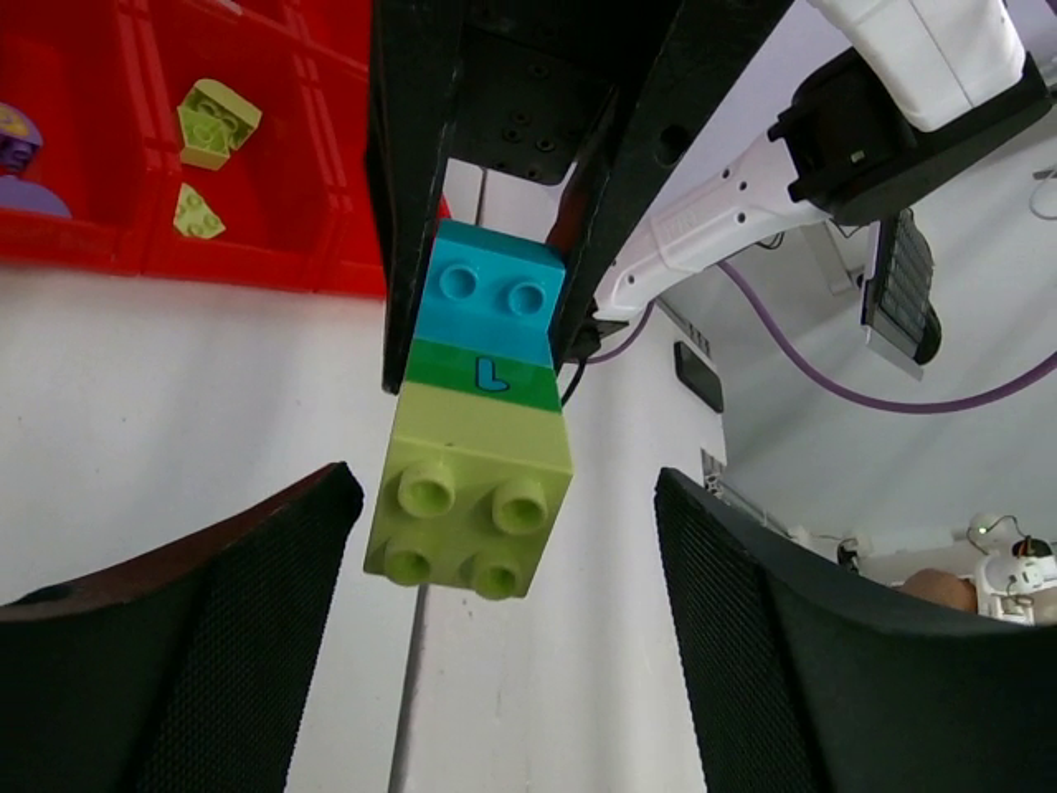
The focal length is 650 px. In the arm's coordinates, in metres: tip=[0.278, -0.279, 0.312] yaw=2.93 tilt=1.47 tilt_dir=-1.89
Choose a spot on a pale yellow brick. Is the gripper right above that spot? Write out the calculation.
Pale yellow brick: pixel (471, 498)
Where the gripper would land: (78, 638)
Gap right in the picture: about -0.028 m (as if seen from straight overhead; perspective puts the point's pixel right of the landing spot)
Gap up in the picture: about -0.019 m (as if seen from straight overhead; perspective puts the point's pixel above the landing spot)
Picture right, in the arm's axes = (cos(yaw), sin(yaw)) = (cos(2.93), sin(2.93)) = (-0.978, 0.210)
Picture up, in the arm's axes = (-sin(yaw), cos(yaw)) = (-0.210, -0.978)
Move = gap right * picture right + gap up * picture up = -0.028 * (-0.978, 0.210) + (-0.019) * (-0.210, -0.978) = (0.031, 0.013) m
Goal = tip + move = (0.278, -0.279) + (0.031, 0.013) = (0.309, -0.266) m
Distance to move = sqrt(0.031^2 + 0.013^2) = 0.034 m
Lined up (within 0.02 m)? 0.034 >= 0.02, so no
